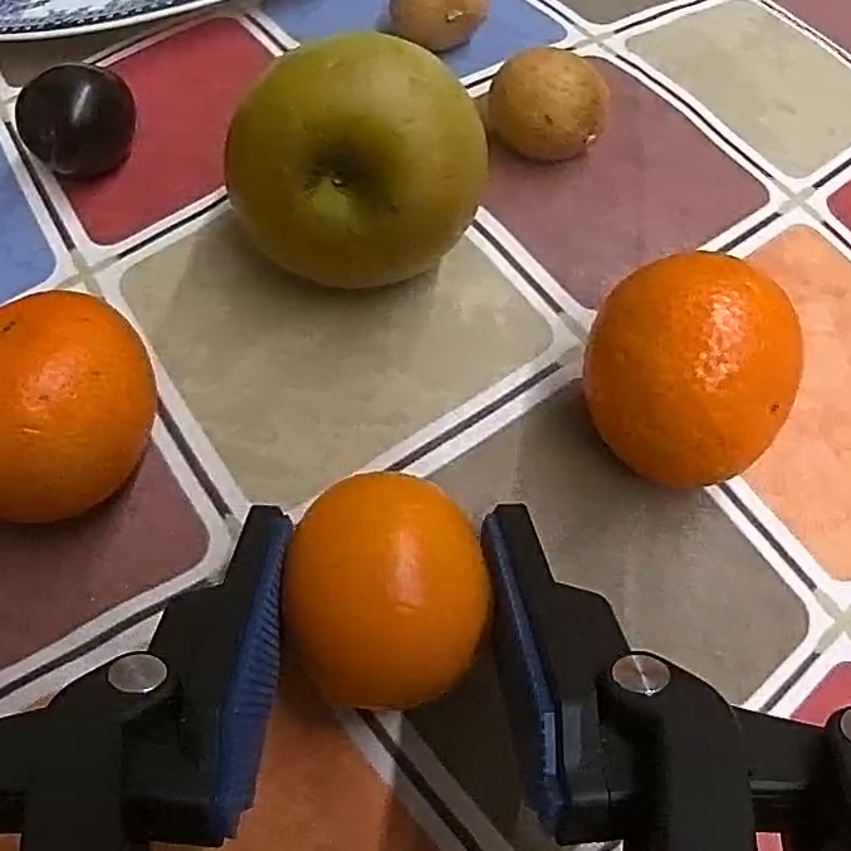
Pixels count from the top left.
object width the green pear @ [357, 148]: 4.7 cm
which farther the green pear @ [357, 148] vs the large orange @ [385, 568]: the green pear
